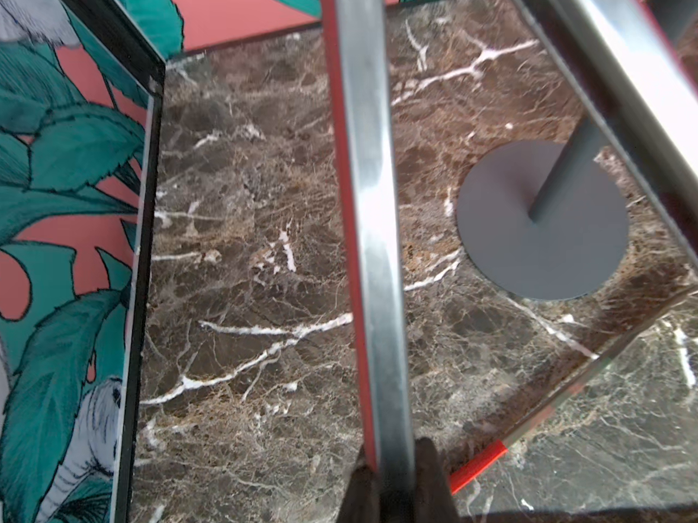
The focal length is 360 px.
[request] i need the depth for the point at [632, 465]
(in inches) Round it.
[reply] 9 in.
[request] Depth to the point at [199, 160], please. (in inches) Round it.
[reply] 15 in.
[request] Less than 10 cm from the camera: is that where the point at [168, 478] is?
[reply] Nope.
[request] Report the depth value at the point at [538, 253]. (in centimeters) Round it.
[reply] 28 cm.
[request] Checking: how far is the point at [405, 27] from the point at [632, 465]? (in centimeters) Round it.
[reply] 42 cm.
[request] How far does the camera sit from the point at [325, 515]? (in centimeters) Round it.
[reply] 27 cm.
